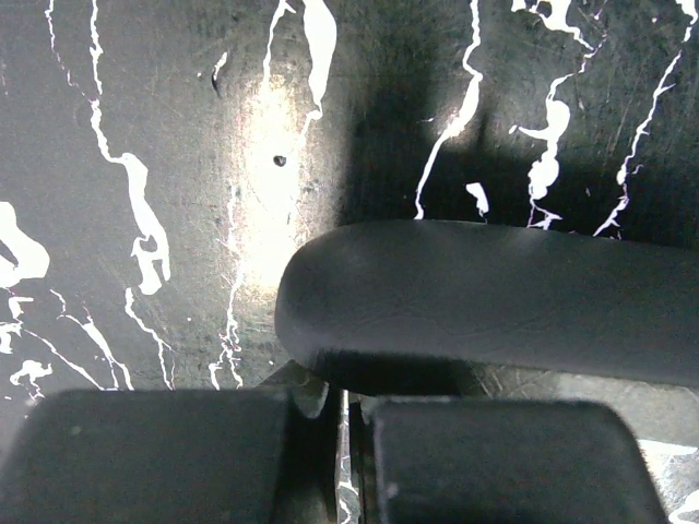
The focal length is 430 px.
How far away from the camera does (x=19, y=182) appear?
0.140 m

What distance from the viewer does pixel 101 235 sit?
0.147 m

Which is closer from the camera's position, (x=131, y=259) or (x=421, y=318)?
(x=421, y=318)

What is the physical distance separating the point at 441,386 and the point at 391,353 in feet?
0.037

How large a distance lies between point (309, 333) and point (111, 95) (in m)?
0.097

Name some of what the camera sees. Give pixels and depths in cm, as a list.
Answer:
- case (492, 300): 8.3 cm

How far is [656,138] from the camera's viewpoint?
0.120m

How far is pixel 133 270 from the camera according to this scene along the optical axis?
0.153m

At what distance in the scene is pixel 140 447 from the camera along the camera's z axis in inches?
1.22

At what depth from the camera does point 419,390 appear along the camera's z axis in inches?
3.17

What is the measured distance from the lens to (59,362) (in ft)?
0.584

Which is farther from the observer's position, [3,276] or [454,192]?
[3,276]

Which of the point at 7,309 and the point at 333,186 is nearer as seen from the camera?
the point at 333,186

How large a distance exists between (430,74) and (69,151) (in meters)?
0.114

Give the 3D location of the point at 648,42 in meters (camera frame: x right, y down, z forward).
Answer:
(0.077, -0.058, 0.110)

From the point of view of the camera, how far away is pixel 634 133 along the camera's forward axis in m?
0.120

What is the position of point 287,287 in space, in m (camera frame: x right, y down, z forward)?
(-0.014, 0.005, 0.095)

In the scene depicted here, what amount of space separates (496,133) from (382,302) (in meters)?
0.069
